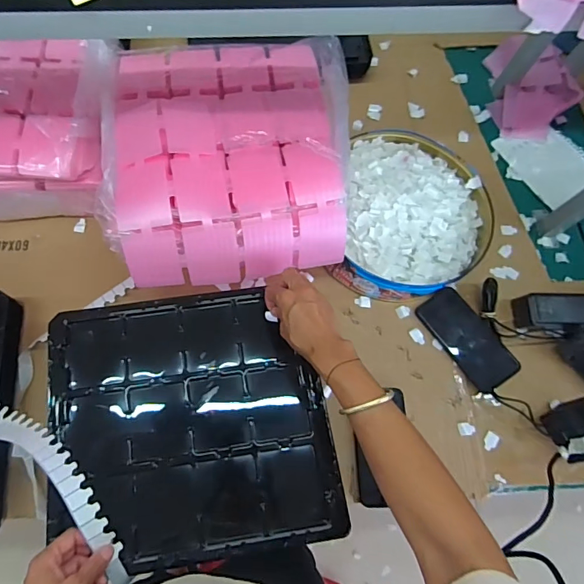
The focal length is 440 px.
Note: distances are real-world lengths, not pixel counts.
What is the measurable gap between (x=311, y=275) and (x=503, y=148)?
0.486m

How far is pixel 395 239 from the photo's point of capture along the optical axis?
0.763 metres

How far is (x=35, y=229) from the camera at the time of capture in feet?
2.426

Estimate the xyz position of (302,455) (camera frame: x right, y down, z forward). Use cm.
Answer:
(1.1, 21.8, 61.2)

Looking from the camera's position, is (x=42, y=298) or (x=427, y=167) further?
(x=427, y=167)

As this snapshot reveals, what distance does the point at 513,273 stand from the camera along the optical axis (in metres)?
0.828

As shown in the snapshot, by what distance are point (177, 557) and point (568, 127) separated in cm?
105.1

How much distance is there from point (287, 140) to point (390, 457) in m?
0.433

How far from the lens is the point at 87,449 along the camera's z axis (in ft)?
1.861

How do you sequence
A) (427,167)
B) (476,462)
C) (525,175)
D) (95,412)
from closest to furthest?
(95,412) < (476,462) < (427,167) < (525,175)

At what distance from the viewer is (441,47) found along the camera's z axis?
3.212ft

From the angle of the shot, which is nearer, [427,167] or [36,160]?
[36,160]

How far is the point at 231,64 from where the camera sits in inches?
26.42

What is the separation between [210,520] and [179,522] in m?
0.039

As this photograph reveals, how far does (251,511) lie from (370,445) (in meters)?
0.206

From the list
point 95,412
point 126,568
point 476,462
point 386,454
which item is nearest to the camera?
point 386,454

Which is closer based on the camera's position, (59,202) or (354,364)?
(354,364)

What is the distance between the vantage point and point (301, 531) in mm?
575

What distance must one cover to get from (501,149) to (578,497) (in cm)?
113.6

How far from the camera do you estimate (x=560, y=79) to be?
91.1 centimetres

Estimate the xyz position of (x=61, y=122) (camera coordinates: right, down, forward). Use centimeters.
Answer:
(-34.1, -25.1, 59.9)

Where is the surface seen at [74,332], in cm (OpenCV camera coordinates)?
(-31.4, 5.8, 60.5)

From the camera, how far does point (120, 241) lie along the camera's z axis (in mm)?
563
